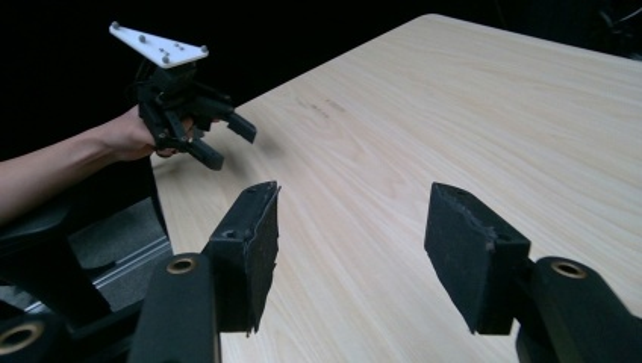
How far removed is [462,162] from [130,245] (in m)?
1.39

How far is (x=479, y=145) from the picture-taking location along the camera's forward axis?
374 mm

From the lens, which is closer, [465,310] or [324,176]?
[465,310]

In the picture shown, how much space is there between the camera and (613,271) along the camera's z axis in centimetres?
24.9

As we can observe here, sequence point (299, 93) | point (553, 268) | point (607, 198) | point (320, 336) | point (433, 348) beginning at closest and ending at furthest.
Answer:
point (553, 268), point (433, 348), point (320, 336), point (607, 198), point (299, 93)

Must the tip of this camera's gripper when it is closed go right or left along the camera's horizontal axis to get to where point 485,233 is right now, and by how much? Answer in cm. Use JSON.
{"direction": "right", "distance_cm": 2.8}

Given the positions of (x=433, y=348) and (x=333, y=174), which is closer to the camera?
(x=433, y=348)

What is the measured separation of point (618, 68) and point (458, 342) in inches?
16.15

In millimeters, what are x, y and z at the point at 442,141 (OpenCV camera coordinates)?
(147, -48, 394)

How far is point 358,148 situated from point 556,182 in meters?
0.21

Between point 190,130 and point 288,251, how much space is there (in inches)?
9.30

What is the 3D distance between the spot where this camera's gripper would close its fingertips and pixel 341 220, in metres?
0.24

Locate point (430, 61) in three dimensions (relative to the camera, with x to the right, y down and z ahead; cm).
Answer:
(17.9, -19.5, 53.2)

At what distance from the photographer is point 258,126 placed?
1.723 ft

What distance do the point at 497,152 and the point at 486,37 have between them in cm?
28.8

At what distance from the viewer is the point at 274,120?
0.52 m

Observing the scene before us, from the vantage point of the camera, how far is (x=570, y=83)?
0.41 meters

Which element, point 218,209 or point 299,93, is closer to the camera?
point 218,209

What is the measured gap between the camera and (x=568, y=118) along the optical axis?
0.37 metres

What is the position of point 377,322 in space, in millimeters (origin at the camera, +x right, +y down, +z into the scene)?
(47, 115, 267)

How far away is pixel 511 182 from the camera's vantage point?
1.080 ft

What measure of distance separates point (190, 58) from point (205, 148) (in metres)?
0.10

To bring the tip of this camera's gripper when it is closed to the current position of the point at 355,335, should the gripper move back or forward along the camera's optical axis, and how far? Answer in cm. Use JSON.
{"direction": "forward", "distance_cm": 15.2}

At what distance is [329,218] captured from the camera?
356 mm

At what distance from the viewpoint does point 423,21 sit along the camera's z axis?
64.4 cm

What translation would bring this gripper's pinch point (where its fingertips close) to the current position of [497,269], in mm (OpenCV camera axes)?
(29, 13, -42)

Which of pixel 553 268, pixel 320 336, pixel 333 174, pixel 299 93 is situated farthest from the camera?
pixel 299 93
